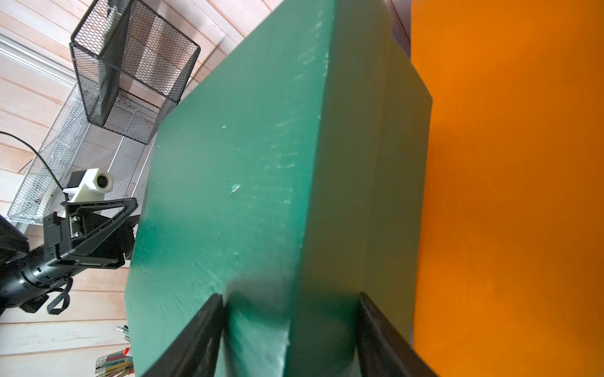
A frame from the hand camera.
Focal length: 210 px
> Which is the more faraway one, the orange shoebox at pixel (506, 163) or the point at (379, 333)? Tell me briefly.
It would be the orange shoebox at pixel (506, 163).
> The point at (471, 242) is how far from the camera? Tell me briefly.
Looks like 5.4 in.
> I'd like to know the distance between the orange shoebox at pixel (506, 163) and the point at (379, 333). Tell me briefly.
Best guess: 5.6 in.
> whether the point at (138, 112) is farther from the viewer than the point at (315, 356)
(Y/N)
Y
> For this photo, is the point at (539, 47) or the point at (320, 168) closer to the camera? Tell me briefly.
The point at (320, 168) sits closer.
> What is the distance between the camera and the point at (338, 65)? Tell me briefly.
Around 2.8 in.
> How far would I have to move to get from the point at (320, 168) to the point at (138, 112) in a straight line? Tell me briefly.
The distance is about 26.9 in.
